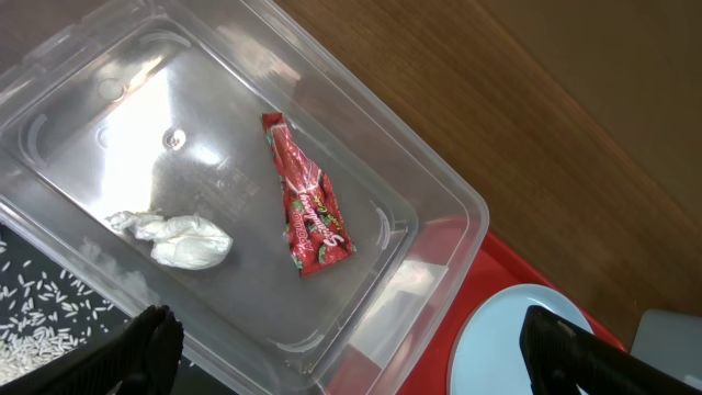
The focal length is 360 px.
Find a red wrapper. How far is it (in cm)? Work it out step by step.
Location: (320, 243)
Edge pixels: (272, 114), (328, 266)
Size in pixels = sqrt((328 - 272)^2 + (266 - 114)^2) = 162 px
Actual size: about 13.5 cm
Distance from the camera = focal length * actual size / size in pixels = 360 * 13.5 / 162 = 30.0 cm
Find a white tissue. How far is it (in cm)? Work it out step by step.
Location: (191, 243)
Edge pixels: (167, 264), (170, 218)
Size in pixels = sqrt((170 - 167)^2 + (264 - 218)^2) = 46 px
Actual size: about 3.2 cm
Distance from the camera = focal length * actual size / size in pixels = 360 * 3.2 / 46 = 25.0 cm
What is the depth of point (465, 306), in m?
0.343
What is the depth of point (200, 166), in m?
0.287
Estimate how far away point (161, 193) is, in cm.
27.5
